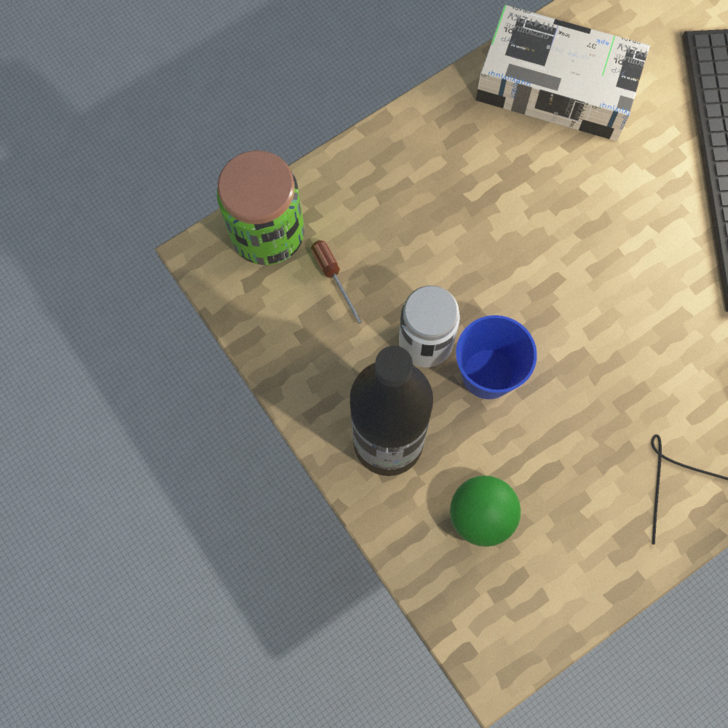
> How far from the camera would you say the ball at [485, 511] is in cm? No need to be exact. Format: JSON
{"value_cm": 99}
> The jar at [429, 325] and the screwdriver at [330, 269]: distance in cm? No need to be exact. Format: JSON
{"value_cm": 17}
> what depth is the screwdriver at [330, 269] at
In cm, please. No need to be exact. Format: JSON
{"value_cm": 112}
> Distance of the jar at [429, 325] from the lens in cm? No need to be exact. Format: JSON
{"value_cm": 101}
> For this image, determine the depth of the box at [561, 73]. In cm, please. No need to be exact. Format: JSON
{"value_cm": 114}
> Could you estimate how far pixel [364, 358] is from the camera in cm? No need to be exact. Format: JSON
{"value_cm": 111}
